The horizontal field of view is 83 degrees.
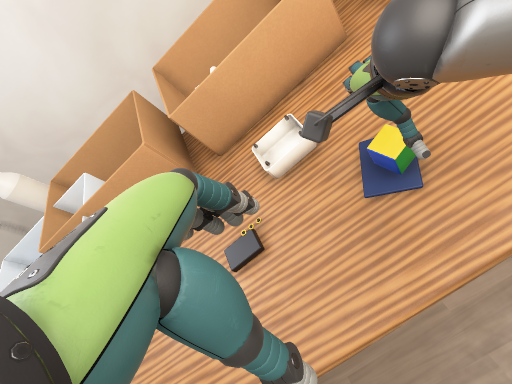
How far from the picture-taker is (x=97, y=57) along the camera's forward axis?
156.2cm

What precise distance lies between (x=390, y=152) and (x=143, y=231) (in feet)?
1.578

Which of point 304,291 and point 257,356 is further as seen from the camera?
point 304,291

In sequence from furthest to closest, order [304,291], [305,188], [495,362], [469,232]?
[495,362]
[305,188]
[304,291]
[469,232]

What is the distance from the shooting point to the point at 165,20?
1566 millimetres

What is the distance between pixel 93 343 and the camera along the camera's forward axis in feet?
0.215

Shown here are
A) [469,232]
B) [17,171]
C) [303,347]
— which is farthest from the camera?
[17,171]

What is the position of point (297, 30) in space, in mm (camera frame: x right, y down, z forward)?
(100, -390, 695)

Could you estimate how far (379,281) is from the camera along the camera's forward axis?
0.475 metres

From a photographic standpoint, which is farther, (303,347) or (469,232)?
(303,347)

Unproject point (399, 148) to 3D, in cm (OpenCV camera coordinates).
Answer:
(24.0, -7.3, 48.1)

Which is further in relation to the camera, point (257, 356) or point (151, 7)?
point (151, 7)

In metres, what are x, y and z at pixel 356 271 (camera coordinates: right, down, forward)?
(0.176, 0.139, 0.503)

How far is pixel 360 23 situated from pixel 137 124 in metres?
0.787

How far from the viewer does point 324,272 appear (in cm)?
53.5

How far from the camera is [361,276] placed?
495 millimetres

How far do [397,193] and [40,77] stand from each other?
1828 millimetres

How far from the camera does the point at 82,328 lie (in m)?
0.066

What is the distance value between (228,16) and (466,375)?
1363mm

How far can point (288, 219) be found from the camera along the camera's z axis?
0.630m

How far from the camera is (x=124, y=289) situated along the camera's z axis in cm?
7.7

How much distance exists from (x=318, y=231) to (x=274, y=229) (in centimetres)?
10.6

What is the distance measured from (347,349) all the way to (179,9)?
68.79 inches
